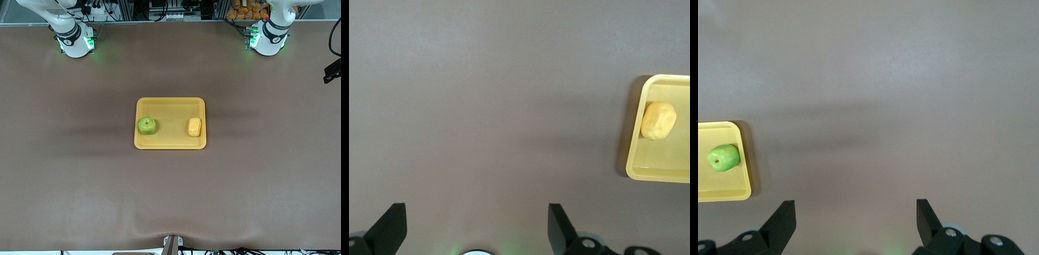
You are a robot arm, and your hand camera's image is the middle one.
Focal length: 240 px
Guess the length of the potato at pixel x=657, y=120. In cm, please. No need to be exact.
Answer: 9 cm
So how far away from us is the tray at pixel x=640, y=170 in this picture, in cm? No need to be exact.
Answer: 60 cm
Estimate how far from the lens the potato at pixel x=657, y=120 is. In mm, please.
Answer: 532 mm
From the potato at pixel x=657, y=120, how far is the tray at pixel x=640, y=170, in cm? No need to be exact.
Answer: 14 cm
